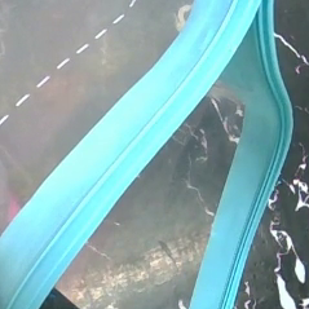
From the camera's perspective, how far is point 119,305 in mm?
341

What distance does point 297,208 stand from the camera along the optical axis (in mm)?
382

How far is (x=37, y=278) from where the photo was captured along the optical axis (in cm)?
9.2

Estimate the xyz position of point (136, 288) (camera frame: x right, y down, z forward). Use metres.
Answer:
(-0.012, 0.082, 0.347)

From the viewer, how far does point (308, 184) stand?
0.39m

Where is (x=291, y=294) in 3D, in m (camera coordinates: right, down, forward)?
(0.082, 0.088, 0.376)

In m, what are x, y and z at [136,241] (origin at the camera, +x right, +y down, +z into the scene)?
(-0.012, 0.053, 0.350)

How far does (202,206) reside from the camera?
0.37m

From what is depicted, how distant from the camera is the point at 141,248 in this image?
351 millimetres

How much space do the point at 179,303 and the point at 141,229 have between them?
0.171 ft

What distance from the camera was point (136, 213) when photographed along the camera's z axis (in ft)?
1.15

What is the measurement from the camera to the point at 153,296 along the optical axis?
1.154 feet

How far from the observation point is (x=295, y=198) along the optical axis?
15.04 inches
